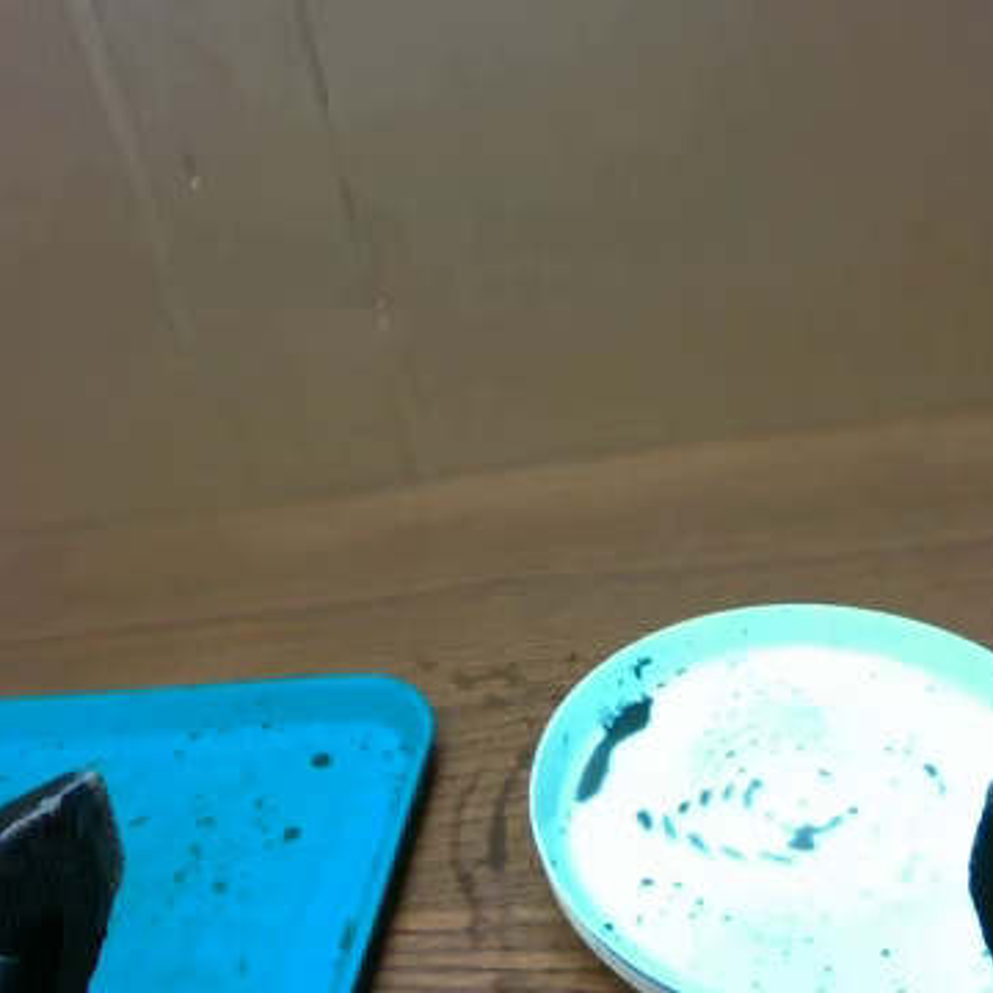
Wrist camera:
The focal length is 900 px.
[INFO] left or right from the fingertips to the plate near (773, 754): Right
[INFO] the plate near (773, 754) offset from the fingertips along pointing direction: 0.188 meters
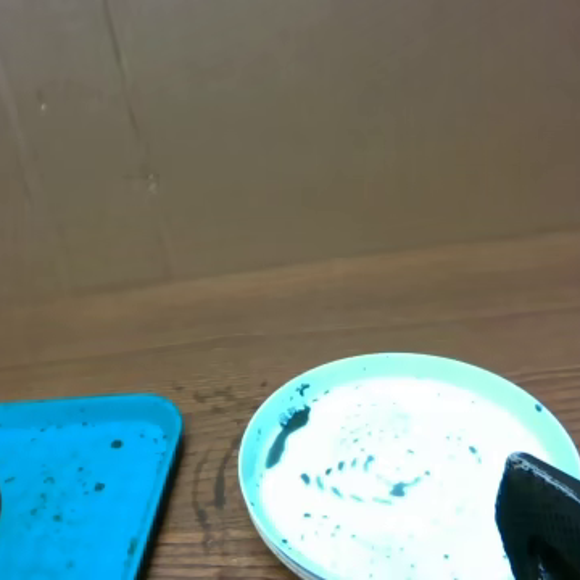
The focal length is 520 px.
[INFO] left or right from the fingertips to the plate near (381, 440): Right
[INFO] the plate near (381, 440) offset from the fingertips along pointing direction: 0.188 meters
